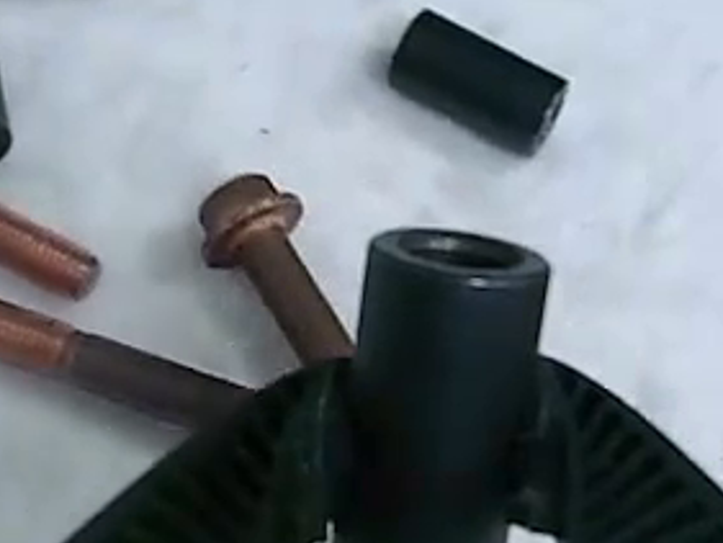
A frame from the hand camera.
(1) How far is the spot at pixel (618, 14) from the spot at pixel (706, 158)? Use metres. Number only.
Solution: 0.04
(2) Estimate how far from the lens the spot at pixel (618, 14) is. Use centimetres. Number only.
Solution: 26
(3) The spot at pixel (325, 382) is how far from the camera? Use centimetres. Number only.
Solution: 12
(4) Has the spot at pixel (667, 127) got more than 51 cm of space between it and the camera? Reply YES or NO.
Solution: NO
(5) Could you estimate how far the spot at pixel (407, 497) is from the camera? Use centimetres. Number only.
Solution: 12
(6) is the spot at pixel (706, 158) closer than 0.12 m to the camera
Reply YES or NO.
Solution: NO
